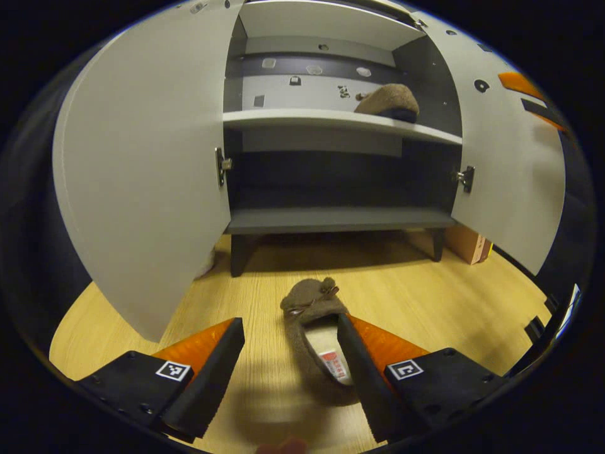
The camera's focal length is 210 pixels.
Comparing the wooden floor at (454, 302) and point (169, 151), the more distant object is the wooden floor at (454, 302).
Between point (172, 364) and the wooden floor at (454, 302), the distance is 45.0 centimeters.
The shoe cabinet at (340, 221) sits 37.3 centimeters from the camera.
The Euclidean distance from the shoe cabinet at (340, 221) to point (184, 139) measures 29.8 centimeters.
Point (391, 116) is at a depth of 28.5 centimeters.
